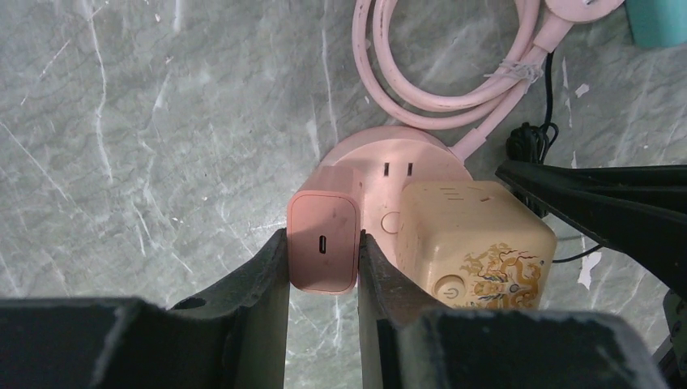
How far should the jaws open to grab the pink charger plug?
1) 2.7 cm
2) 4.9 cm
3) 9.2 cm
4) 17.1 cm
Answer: 1
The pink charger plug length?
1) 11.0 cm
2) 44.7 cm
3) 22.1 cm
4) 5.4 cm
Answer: 4
